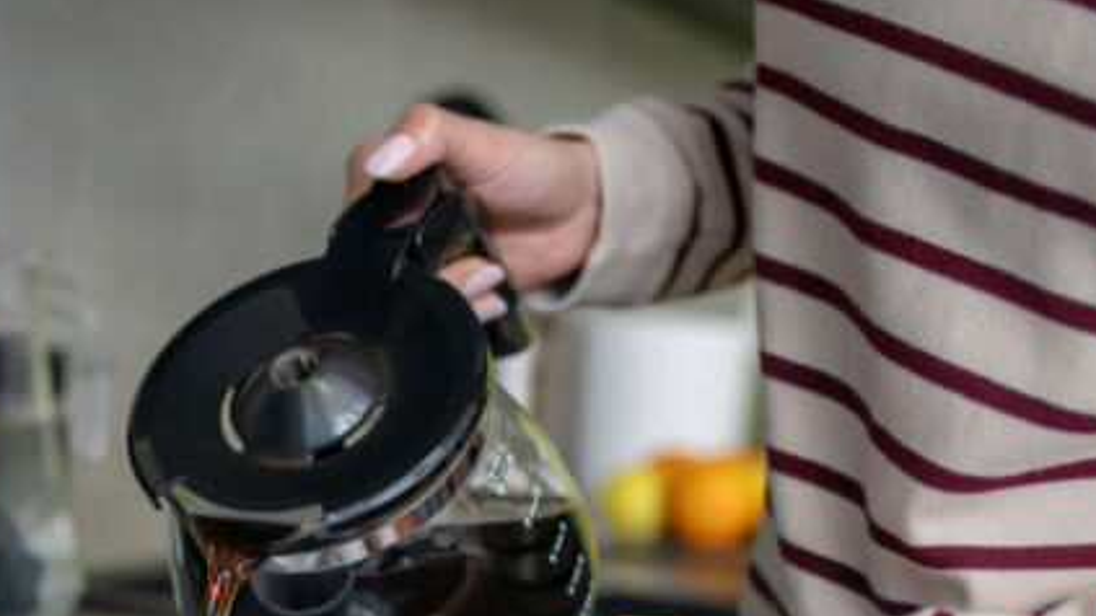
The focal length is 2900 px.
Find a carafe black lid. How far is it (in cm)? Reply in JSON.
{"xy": [325, 379], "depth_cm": 89.4}
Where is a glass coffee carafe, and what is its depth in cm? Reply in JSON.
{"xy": [366, 456], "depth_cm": 86.7}
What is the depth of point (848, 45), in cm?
100.9
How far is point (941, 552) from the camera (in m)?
0.978
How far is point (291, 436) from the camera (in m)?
0.886
